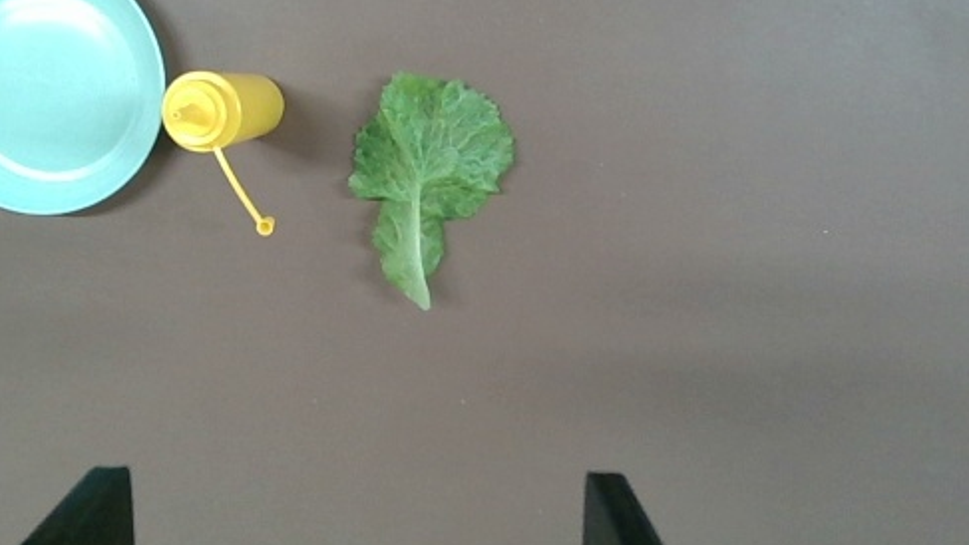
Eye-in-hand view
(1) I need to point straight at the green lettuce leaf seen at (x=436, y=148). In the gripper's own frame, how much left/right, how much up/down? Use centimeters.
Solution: It's 2.9 cm right and 5.8 cm up in the gripper's frame.
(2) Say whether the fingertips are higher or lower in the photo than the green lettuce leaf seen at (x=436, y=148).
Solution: The fingertips are lower in the photo.
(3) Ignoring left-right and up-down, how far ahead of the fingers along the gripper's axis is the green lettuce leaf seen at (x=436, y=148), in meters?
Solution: 0.422 m along the approach axis.
